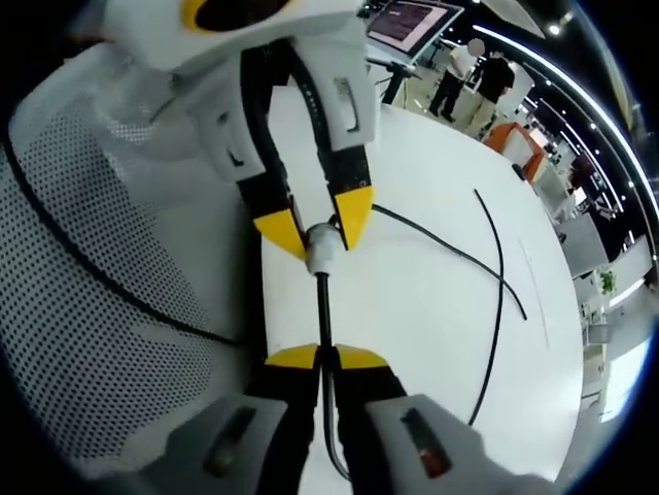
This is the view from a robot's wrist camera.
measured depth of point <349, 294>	0.22 metres
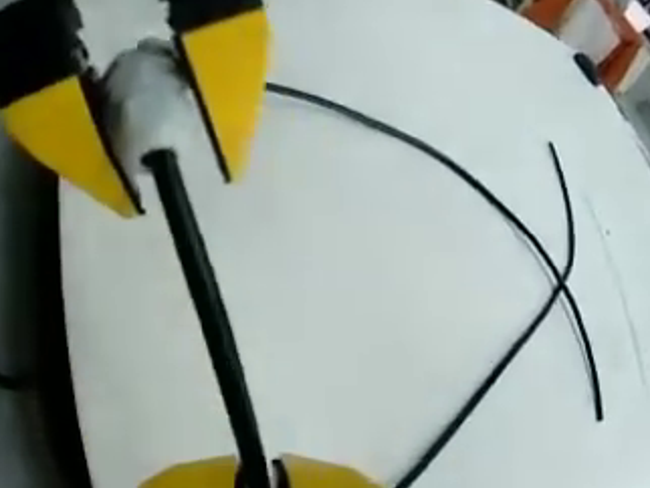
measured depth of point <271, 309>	0.22 metres
